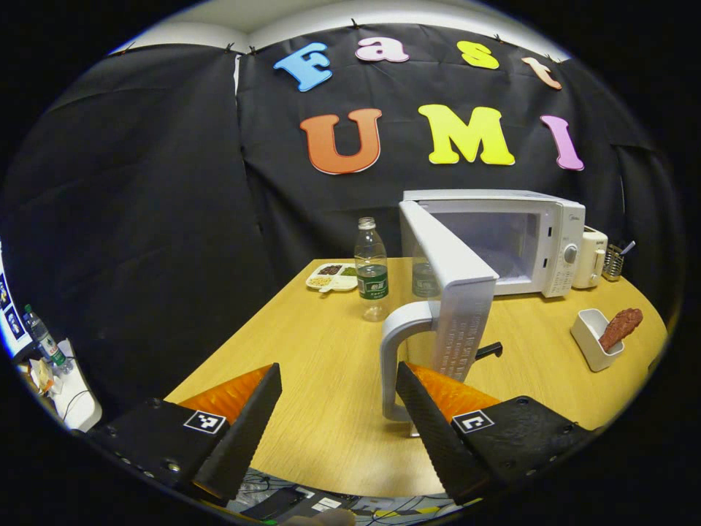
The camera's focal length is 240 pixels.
Pixel (x=414, y=370) is at a depth of 12.9 cm.
Relative to the camera, the small divided snack dish seen at (x=332, y=276) sits at a depth of 63.2 cm.
The estimated depth of the white microwave oven seen at (x=521, y=234) from the camera is 44.6 cm.
Between the pale wooden table seen at (x=318, y=343) and the curved grey handle seen at (x=389, y=359), the one lying at greater depth is the pale wooden table.
The segment joining the white microwave oven seen at (x=521, y=234) and the pale wooden table seen at (x=318, y=343) has a length of 53.0 cm.
The estimated depth of pixel (x=304, y=383) from the camera is 29.9 cm.
The estimated depth of pixel (x=397, y=101) from the camera is 67.2 cm.
